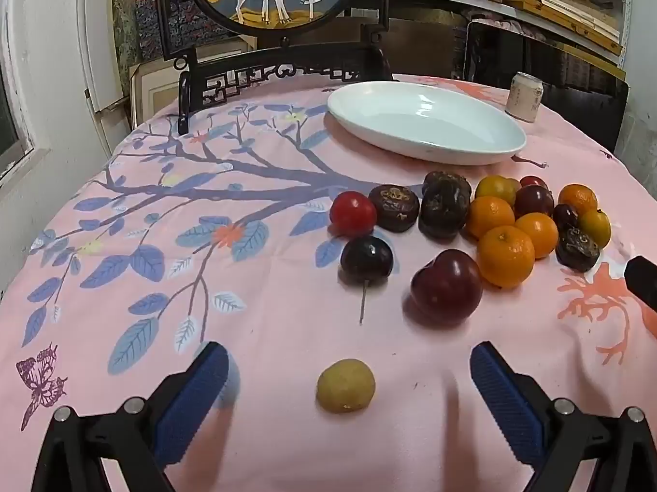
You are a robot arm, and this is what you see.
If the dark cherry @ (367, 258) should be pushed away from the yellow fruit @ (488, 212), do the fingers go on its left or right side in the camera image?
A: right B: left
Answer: A
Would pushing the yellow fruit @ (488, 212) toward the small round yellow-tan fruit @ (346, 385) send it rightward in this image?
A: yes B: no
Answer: B
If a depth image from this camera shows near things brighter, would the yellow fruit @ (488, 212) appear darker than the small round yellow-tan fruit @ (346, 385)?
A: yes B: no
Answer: A
